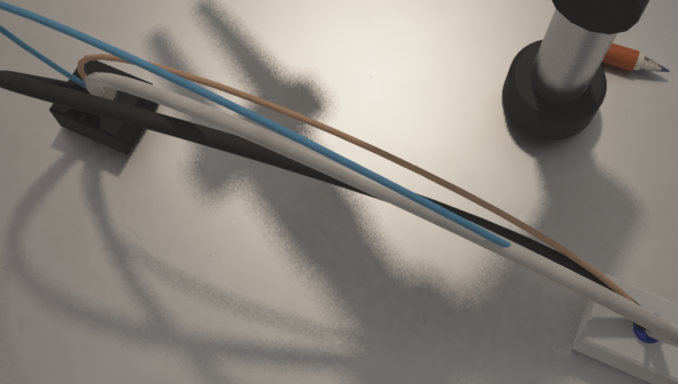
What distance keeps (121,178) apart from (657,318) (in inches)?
15.51

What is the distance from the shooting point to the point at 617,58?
2.105 ft

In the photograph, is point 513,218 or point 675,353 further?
point 675,353

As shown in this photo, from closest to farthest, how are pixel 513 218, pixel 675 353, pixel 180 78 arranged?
1. pixel 180 78
2. pixel 513 218
3. pixel 675 353

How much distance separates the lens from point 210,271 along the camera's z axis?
0.593 m

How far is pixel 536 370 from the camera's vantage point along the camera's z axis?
564mm

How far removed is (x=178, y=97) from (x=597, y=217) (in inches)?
12.89

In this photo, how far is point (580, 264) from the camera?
0.509 metres

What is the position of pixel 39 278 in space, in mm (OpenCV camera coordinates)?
(-219, 63, 592)

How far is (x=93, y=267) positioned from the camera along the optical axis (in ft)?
1.951

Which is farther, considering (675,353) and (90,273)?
(90,273)

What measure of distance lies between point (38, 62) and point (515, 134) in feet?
1.274

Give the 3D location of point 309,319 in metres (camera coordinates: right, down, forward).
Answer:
(-0.021, 0.091, 0.579)

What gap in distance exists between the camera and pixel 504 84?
0.631 metres

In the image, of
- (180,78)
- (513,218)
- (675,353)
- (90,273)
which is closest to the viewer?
(180,78)

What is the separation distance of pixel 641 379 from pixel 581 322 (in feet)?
0.181

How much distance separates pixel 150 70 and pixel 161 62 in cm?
29.5

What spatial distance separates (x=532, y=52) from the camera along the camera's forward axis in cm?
61.9

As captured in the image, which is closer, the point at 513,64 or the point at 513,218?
the point at 513,218

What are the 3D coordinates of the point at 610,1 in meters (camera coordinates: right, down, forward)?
(0.157, -0.110, 0.468)

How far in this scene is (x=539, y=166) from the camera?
0.622 m

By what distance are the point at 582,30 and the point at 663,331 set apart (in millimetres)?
196

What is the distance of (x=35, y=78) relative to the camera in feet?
1.834
